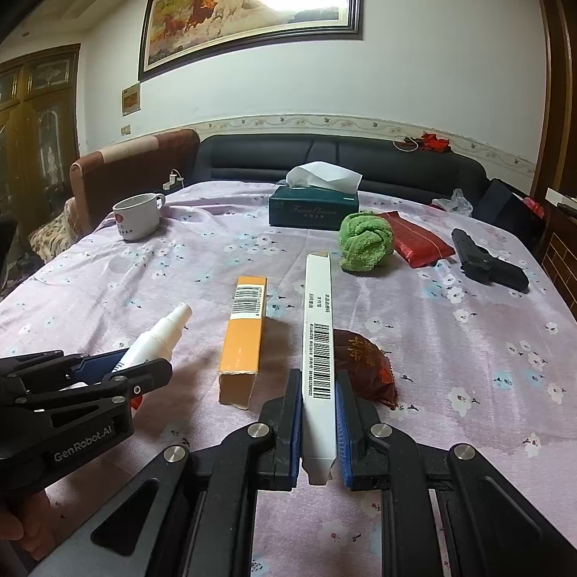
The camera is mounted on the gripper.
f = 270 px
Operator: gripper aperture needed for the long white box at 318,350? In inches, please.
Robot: 0.6 in.
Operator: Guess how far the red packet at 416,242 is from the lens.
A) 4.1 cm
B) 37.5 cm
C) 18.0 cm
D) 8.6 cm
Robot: B
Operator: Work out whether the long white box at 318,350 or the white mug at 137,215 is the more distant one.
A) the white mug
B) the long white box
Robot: A
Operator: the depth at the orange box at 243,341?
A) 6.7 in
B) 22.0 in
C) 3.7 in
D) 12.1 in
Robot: A
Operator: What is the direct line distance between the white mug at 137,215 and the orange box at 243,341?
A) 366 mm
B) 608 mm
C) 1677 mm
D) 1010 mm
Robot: A
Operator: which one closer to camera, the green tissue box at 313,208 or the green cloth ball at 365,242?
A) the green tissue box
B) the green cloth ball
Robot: B
